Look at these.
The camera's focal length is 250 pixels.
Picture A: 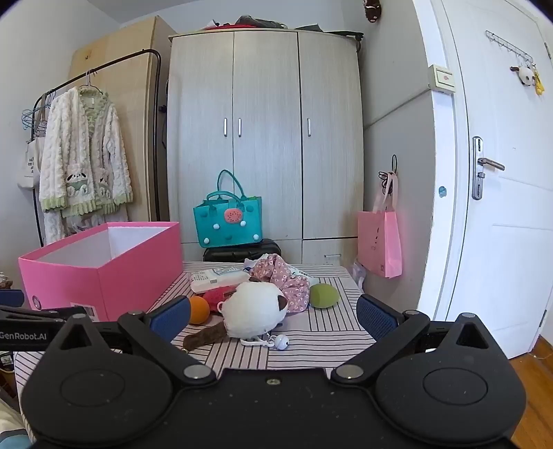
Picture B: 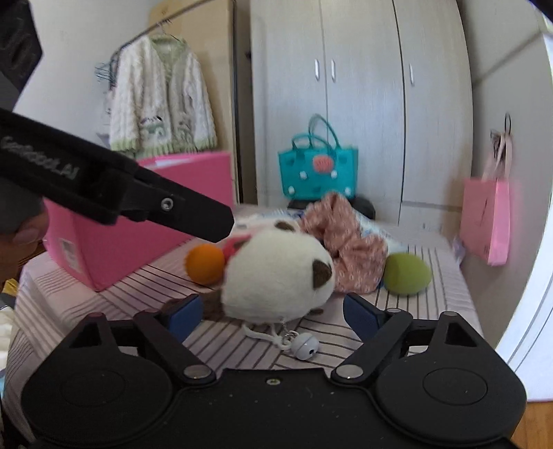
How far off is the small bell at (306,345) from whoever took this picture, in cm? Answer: 15.5 cm
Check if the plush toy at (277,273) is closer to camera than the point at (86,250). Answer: yes
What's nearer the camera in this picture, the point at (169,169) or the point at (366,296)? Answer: the point at (366,296)
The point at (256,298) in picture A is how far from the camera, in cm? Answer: 30.3 cm
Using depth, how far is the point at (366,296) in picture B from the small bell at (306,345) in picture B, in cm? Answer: 9.7 cm
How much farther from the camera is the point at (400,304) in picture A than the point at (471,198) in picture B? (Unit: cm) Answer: 19.0 cm
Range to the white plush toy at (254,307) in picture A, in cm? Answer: 29.8 cm
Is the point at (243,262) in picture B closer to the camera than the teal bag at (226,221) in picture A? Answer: yes
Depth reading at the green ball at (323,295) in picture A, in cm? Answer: 38.4 cm
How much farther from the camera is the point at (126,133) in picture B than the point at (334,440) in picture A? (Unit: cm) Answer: 85.1 cm
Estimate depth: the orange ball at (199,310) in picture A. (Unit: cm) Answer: 33.9 cm
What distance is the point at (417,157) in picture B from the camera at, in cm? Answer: 97.1 cm
